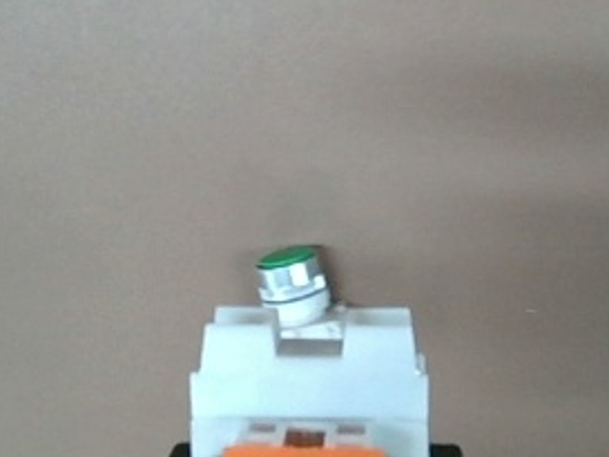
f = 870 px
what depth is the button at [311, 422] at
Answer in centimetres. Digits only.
14.2
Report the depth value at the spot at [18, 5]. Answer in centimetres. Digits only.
36.9
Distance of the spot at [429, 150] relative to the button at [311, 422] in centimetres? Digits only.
23.7
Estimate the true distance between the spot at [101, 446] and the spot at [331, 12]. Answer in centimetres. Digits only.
22.5
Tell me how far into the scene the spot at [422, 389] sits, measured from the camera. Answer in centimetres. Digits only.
14.1
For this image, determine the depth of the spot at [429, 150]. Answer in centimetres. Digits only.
36.4
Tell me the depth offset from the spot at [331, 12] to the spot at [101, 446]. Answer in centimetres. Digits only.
5.6
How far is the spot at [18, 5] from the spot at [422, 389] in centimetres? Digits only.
29.3
